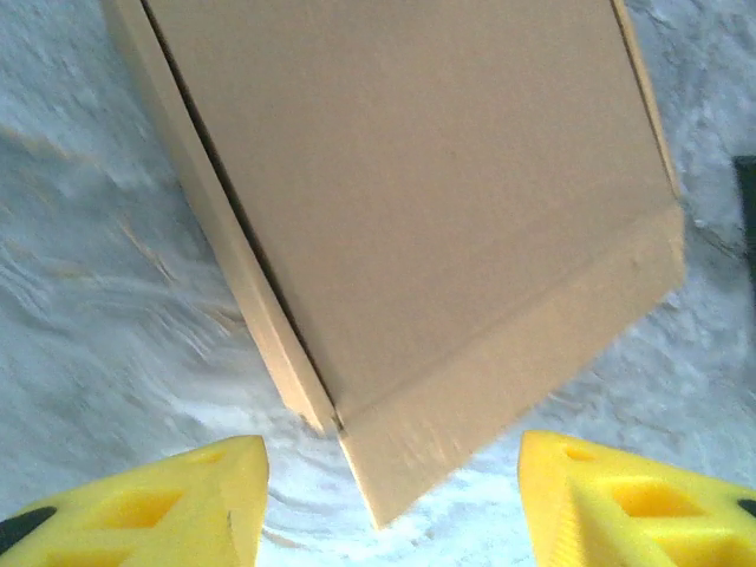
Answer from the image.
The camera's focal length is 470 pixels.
Compared with the fingertips, the dark crack at [249, 226] sits off to the side by 0.04 m left.
Seen from the camera, the dark crack at [249, 226] lies at a depth of 0.13 m.
In the gripper's camera frame, the direction toward the dark crack at [249, 226] is up.
